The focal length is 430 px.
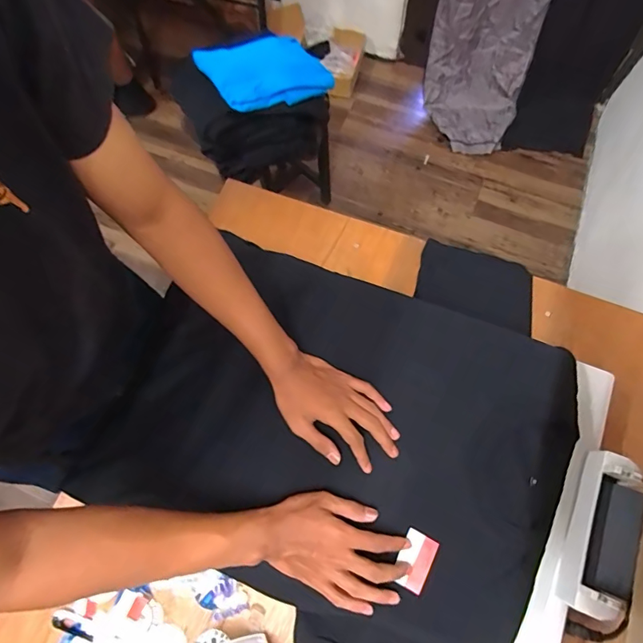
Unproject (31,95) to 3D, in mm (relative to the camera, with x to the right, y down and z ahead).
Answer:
(-183, -142, 272)

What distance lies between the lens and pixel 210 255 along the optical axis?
1.555 ft

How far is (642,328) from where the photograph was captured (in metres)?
0.702

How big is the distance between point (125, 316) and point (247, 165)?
0.685 meters

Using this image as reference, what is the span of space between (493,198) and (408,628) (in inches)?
63.71

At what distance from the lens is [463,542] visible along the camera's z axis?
52.2 centimetres

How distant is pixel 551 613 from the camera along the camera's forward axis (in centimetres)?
52.7

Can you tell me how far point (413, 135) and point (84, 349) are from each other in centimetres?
171.2

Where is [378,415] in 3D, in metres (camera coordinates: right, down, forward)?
(0.074, 0.121, 0.553)

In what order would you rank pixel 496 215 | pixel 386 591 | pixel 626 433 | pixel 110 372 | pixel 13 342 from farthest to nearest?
pixel 496 215
pixel 626 433
pixel 110 372
pixel 386 591
pixel 13 342

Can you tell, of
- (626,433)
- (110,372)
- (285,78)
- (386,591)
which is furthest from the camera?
(285,78)

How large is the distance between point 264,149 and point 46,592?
0.961 m

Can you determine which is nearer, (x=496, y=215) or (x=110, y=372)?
(x=110, y=372)

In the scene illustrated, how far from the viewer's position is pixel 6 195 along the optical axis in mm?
281

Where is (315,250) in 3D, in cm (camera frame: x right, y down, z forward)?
(-1.1, -12.9, 79.0)

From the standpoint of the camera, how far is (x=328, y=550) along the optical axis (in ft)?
1.602

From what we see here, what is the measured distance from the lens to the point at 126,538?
15.69 inches

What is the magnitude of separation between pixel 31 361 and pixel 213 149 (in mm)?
816

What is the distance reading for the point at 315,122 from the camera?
44.19 inches

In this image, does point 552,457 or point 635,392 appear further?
point 635,392

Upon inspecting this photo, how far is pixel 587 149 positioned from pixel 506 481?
1.882 meters

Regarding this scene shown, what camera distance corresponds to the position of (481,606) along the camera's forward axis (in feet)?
1.650

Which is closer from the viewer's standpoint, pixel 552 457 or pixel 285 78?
pixel 552 457
